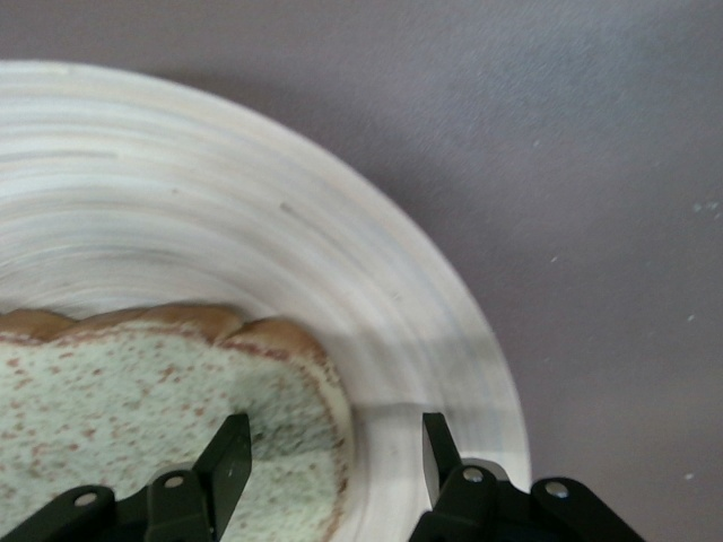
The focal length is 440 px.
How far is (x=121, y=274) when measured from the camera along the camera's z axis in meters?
0.16

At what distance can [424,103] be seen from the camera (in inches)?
6.36

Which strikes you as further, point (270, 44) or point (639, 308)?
point (639, 308)

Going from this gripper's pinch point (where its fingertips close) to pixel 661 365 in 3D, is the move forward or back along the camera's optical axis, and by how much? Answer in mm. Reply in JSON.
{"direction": "forward", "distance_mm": 24}

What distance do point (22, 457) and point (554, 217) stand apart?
220 mm

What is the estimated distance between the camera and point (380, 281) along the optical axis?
0.469ft

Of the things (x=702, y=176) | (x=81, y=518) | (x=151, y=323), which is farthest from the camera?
(x=702, y=176)

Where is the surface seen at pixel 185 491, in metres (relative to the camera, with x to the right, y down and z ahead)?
(-0.044, 0.054, 0.108)

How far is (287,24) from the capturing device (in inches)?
6.10

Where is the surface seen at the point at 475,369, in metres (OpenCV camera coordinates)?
(0.037, 0.033, 0.147)

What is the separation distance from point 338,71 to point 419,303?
0.293 ft

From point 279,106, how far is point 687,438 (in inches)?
8.96

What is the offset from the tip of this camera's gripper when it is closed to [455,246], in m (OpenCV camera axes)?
(0.047, -0.070, 0.011)

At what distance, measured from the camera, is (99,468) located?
16.0 centimetres

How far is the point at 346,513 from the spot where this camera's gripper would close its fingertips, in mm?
40

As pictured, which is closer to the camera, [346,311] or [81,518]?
[81,518]

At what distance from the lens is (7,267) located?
153mm

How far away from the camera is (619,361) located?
0.19 meters

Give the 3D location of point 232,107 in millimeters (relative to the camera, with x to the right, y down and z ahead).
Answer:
(-37, -46, 121)

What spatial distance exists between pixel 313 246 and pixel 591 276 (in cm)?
11.5

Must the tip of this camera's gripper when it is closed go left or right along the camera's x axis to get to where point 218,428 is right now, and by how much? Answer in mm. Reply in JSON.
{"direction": "left", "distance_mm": 42}

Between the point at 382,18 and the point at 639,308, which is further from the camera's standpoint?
the point at 639,308

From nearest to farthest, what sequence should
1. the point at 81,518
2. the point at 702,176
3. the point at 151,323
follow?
the point at 81,518 < the point at 151,323 < the point at 702,176

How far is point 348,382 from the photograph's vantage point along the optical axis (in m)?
0.17

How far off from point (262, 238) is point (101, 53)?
0.307 feet

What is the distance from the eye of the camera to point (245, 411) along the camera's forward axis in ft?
0.51

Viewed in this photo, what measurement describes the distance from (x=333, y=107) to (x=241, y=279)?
7.2 centimetres
